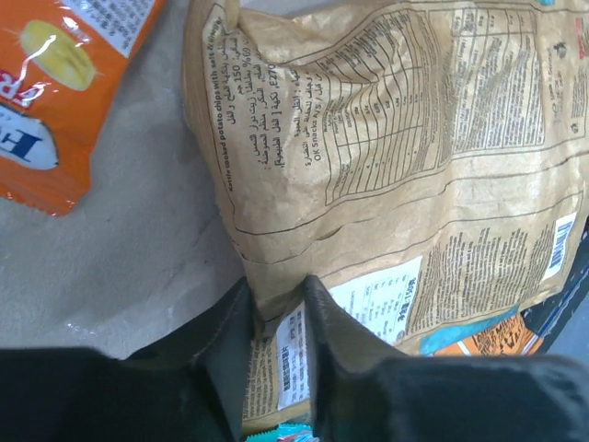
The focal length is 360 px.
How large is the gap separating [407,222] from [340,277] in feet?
0.133

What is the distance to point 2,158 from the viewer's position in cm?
9.3

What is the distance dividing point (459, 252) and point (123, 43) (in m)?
0.180

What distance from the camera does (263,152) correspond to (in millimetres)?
112

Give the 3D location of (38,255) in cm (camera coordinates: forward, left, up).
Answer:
(12.1, 8.9, -1.1)

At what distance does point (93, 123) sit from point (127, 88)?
0.087ft

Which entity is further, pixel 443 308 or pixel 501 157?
pixel 443 308

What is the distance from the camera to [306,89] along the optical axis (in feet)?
0.358

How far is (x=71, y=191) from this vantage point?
108mm

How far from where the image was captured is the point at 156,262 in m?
0.145

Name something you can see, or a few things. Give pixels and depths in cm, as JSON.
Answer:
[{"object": "orange packet", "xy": [55, 92], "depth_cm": 9.2}, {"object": "large tan chip bag", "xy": [396, 138], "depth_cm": 13.9}]

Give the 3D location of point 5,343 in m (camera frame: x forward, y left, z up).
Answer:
(0.122, 0.101, -0.041)

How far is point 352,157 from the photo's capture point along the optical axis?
0.127 meters

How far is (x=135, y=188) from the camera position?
0.133 metres

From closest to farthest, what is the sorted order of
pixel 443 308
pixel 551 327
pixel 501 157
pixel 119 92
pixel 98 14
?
pixel 98 14, pixel 119 92, pixel 501 157, pixel 443 308, pixel 551 327

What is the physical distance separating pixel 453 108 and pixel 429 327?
12.1 centimetres

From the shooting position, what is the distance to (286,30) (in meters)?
0.118

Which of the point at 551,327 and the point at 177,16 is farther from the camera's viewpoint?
the point at 551,327
